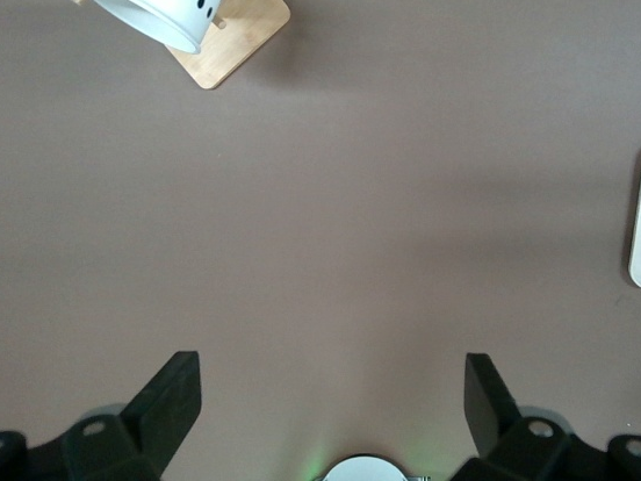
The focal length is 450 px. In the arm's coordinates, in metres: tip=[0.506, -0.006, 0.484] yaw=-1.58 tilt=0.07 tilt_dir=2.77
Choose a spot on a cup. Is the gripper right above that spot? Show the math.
Cup: pixel (170, 4)
Spot straight below the gripper: (362, 199)
Offset right in the image ≈ -0.130 m
Offset up in the image ≈ 0.186 m
Image right, in the arm's axes = (cos(yaw), sin(yaw)) = (cos(-1.58), sin(-1.58)) = (-0.009, -1.000)
Image up, in the arm's axes = (-sin(yaw), cos(yaw)) = (1.000, -0.009)
Move = offset right · image right + offset up · image up = -0.130 · (-0.009, -1.000) + 0.186 · (1.000, -0.009) = (0.187, 0.128) m
Goal = tip + move = (0.506, -0.006) + (0.187, 0.128) = (0.693, 0.122) m
Length of the move = √(0.187² + 0.128²) = 0.227 m
Lined up (within 0.02 m)? 0.227 ≥ 0.02, so no
